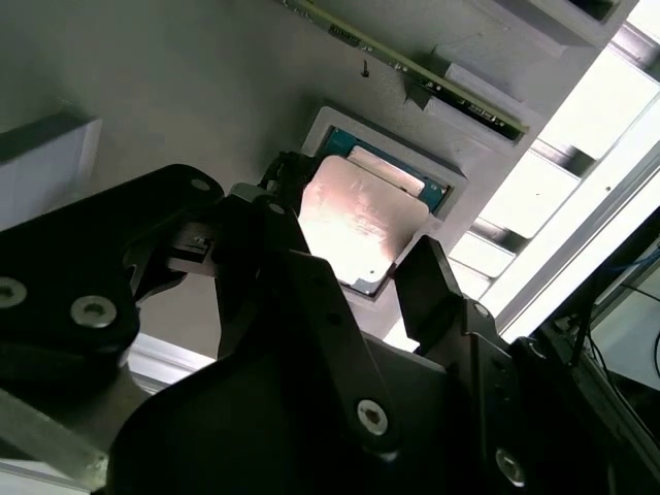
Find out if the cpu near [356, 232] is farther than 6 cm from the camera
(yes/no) Yes.
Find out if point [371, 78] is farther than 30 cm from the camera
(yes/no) No.
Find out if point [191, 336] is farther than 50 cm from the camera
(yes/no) No.
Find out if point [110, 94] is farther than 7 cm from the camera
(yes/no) Yes.
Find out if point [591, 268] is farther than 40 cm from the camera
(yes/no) No.
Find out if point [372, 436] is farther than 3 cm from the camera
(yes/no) Yes.
